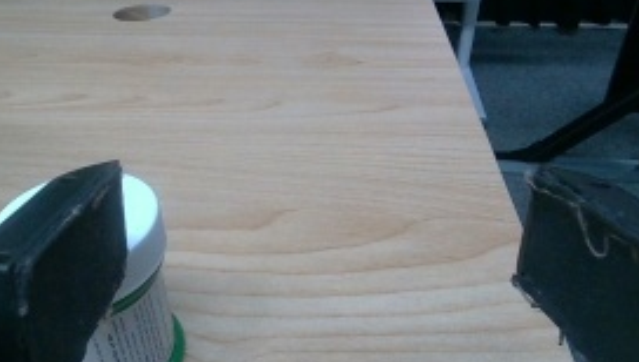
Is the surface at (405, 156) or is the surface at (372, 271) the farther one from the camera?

The surface at (405, 156)

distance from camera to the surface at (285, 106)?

28.9 centimeters

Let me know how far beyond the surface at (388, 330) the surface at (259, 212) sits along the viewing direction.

4.6 centimeters

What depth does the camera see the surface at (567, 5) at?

212.2 centimeters

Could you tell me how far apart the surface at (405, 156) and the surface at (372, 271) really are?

8.0 centimeters

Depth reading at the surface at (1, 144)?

24.9 centimeters

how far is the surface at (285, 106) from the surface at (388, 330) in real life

15.8 centimeters

